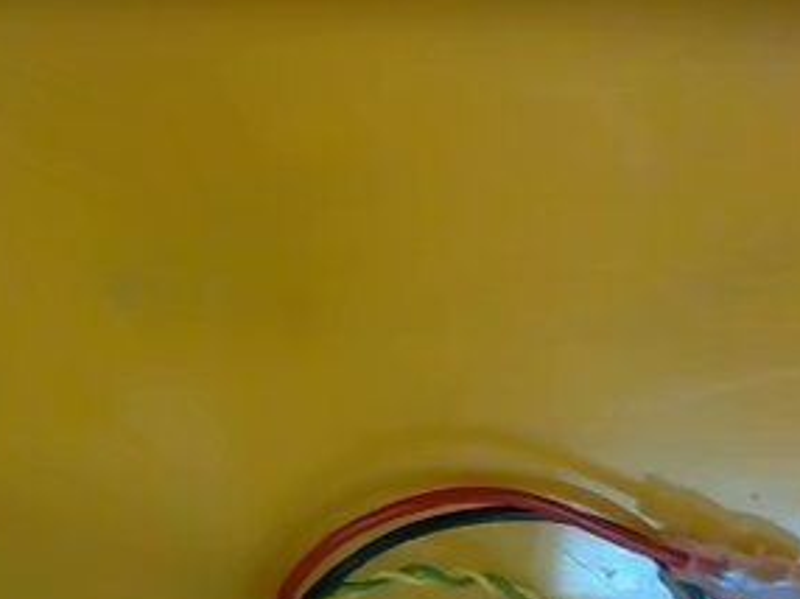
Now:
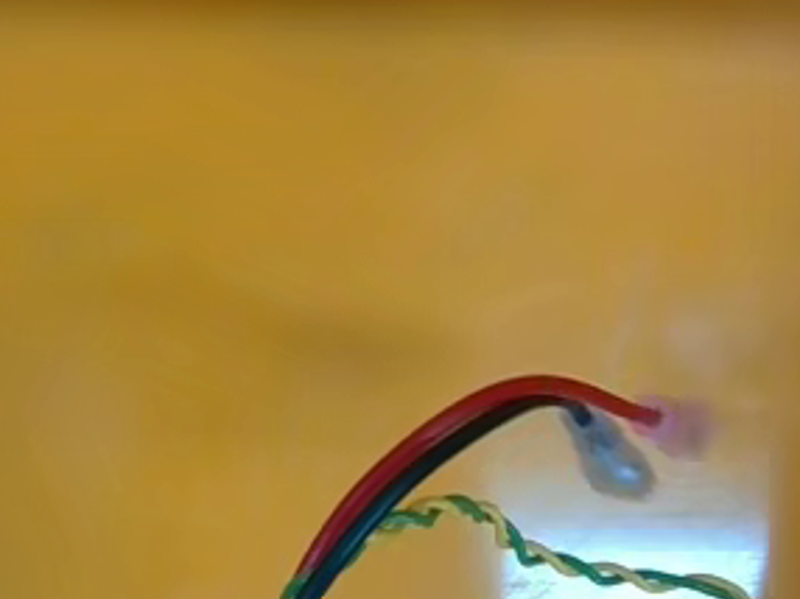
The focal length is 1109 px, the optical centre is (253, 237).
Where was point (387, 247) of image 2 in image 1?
[561, 343]
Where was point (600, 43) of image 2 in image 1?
out of view
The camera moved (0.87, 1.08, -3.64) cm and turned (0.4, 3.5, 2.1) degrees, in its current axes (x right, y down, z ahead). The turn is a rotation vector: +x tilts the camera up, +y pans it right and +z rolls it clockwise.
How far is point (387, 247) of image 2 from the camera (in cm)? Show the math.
Match in image 1: (561, 343)
Lens distortion: small
Corrected for the turn = (561, 343) rotated by (-0.4, -3.5, -2.1) degrees = (493, 339)
Parallax in x = 493 − 387 = 106 px
Pixels from centre = 493 − 253 = 240 px
Depth = (focal length × move right − pixels from centre × move ahead) / parallax = (1109 × 0.87 − 240 × (-3.64)) / 106 = (964.83 − (-873.6)) / 106 = 1838.43 / 106 = 17.3 cm
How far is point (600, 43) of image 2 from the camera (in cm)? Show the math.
Match in image 1: out of view, so can't triangulate
Estimated depth ≈ 16.3 cm
